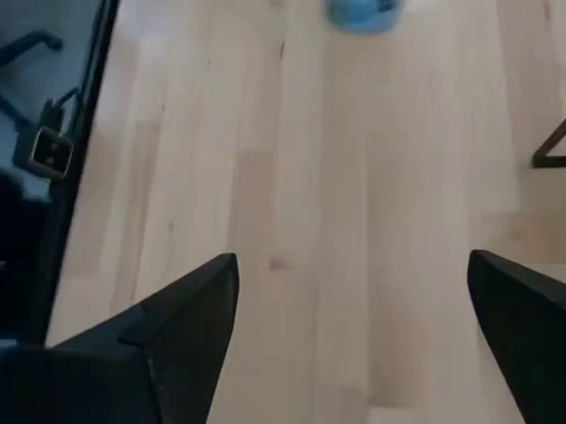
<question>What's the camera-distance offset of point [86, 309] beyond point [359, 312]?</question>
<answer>6.8 cm</answer>
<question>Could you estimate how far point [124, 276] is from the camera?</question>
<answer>41.2 cm</answer>
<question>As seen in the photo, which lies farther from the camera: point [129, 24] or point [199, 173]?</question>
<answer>Point [129, 24]</answer>
